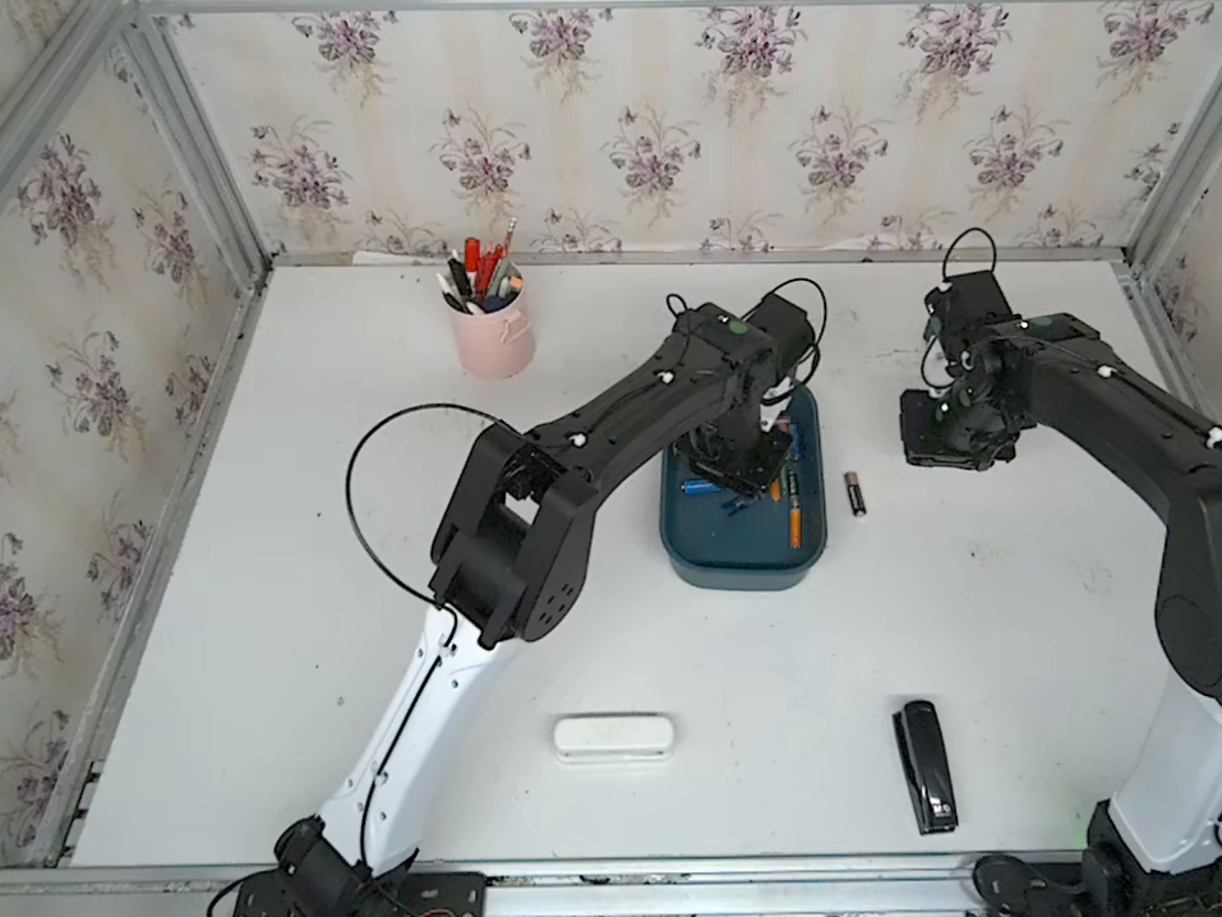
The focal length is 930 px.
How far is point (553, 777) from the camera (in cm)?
82.4
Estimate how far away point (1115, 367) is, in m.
0.635
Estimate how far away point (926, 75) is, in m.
1.085
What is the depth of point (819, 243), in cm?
126.5
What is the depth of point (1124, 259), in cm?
126.3
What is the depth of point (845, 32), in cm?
104.5
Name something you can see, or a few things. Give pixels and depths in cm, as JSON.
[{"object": "black stapler", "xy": [923, 752], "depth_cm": 80.7}, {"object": "white eraser box", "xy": [598, 736], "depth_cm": 80.9}]
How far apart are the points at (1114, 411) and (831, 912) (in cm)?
47.6
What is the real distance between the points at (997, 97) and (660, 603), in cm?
70.0
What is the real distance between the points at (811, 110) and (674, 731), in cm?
70.9
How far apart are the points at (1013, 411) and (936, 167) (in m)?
0.565
